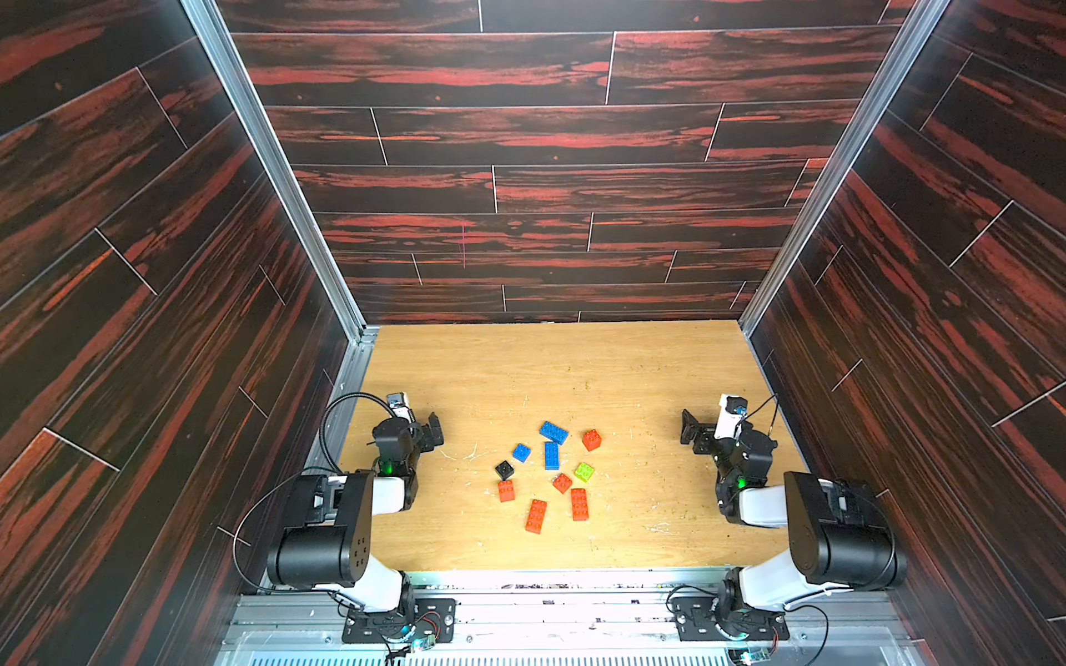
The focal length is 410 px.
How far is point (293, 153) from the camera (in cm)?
86.1
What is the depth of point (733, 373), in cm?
112.9
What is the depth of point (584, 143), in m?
0.84
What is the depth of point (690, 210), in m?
0.95
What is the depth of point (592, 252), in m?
1.04
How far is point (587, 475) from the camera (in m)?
0.92
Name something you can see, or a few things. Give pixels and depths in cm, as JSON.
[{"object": "green square brick", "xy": [583, 471], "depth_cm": 92.6}, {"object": "black square brick", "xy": [504, 469], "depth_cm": 92.4}, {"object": "red long brick", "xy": [533, 523], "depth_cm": 85.3}]
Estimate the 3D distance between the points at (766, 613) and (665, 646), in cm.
19.5
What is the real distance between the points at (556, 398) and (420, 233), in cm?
53.9
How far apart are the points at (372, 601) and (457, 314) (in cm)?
82.6
